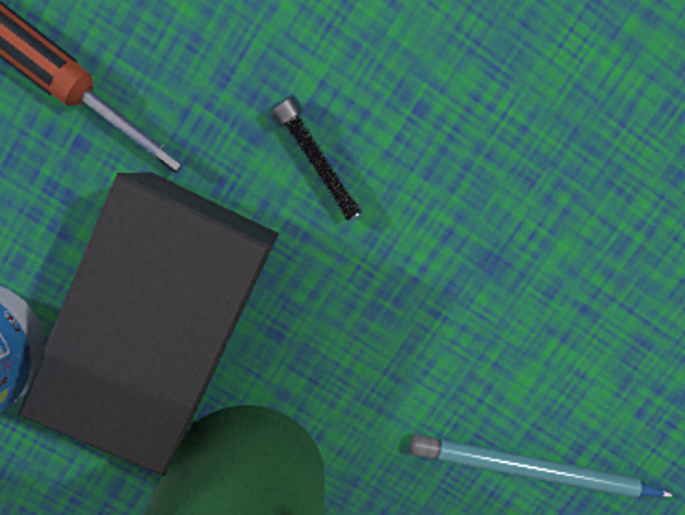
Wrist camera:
1. Camera distance of the spot at [244, 71] (centimeters)?
25.1 cm
2. Camera-to-block located at [145, 320] range (centimeters)?
21.5 cm
3. Is the pen located at [531, 467] nearer the camera than the mug located at [245, 512], or is it the reverse?
the mug
4. How long would a straight line from the screwdriver located at [34, 54] to the block located at [145, 320] be (centimeters)?
10.4 cm
5. Distance of the screwdriver located at [34, 54] from the lens (centimeters)?
23.2 cm
6. Please report the distance between the lens and the spot at [283, 415]. (in centimeters)
26.8 cm
